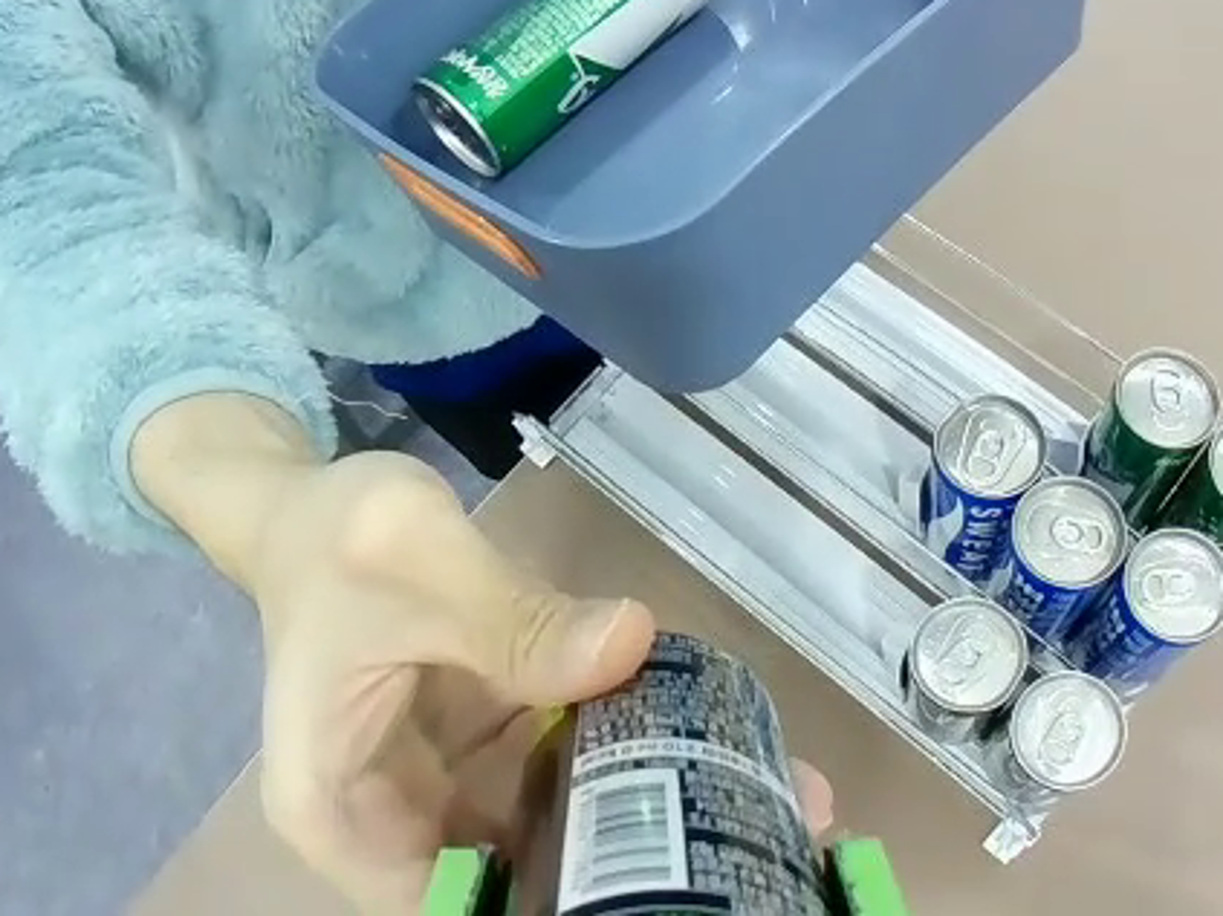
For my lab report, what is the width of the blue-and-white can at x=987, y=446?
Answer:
Somewhere near 1.7 inches.
